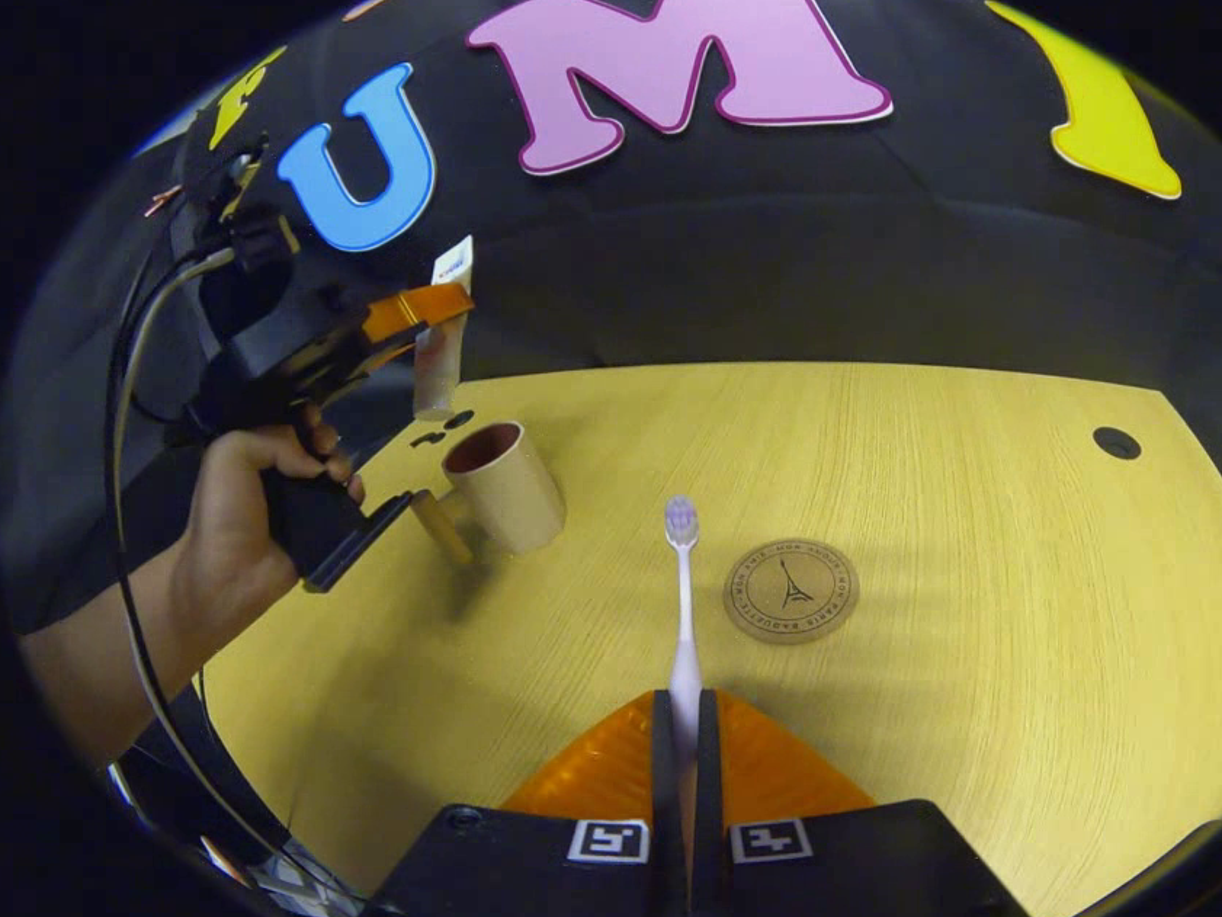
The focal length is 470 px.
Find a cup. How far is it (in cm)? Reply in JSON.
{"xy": [499, 477], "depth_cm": 33.1}
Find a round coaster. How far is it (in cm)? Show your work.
Pixel: (789, 596)
Edge pixels: (725, 591), (858, 591)
Size in the image = 858 - 725 = 133 px
Actual size ≈ 8.5 cm
Distance from the camera = focal length × actual size / size in the image = 470 × 8.5 / 133 = 30.0 cm
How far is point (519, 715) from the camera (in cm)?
25.6
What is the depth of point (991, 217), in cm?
28.1
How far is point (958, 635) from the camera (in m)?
0.225
